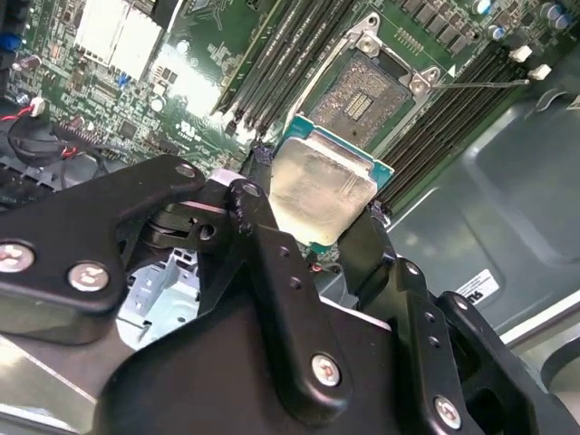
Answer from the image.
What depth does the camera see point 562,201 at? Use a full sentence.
The range from the camera to point 562,201 is 0.194 m.
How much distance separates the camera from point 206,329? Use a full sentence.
In this image, the depth of point 206,329 is roughly 0.066 m.
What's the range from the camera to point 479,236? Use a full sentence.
The distance from the camera to point 479,236 is 0.228 m.
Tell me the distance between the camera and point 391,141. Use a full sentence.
The distance between the camera and point 391,141 comes out to 0.274 m.
